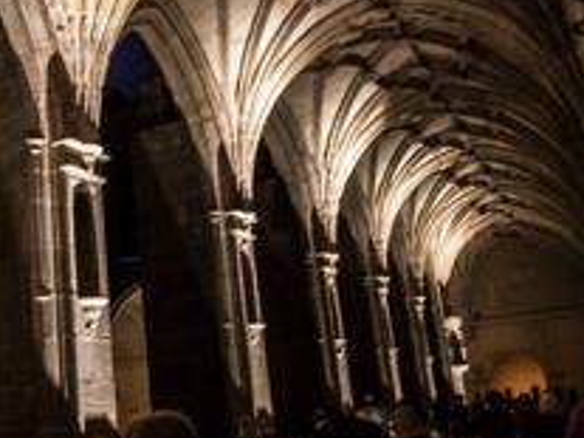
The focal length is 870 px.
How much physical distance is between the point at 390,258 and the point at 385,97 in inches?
278

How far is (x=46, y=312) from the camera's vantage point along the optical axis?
8.60 metres

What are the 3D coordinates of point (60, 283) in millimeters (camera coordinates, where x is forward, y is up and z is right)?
(8713, -679, -2335)

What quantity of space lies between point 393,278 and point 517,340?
1300 cm

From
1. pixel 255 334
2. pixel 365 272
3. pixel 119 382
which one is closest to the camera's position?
pixel 255 334

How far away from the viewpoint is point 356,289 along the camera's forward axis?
72.8ft

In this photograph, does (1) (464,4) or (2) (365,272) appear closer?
(1) (464,4)

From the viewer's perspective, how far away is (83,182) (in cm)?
930

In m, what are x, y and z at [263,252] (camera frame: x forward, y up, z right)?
(17.49, -0.64, -0.62)

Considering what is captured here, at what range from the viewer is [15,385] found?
9024 mm

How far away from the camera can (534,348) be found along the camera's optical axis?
36563mm

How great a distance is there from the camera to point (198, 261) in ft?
46.1

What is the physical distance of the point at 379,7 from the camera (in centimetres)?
1510

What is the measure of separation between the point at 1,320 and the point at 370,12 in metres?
8.87

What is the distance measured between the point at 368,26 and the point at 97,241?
8.24 m

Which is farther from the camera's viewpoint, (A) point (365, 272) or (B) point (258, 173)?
(A) point (365, 272)

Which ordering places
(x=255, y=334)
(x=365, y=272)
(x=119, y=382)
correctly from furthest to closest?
(x=365, y=272) > (x=119, y=382) > (x=255, y=334)

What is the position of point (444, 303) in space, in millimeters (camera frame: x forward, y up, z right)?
(35417, -2996, 5273)

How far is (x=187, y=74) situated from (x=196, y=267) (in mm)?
3077

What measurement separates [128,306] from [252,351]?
6.02 meters

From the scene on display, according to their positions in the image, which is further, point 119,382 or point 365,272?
point 365,272

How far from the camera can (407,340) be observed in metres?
25.1

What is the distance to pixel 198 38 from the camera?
13296 mm
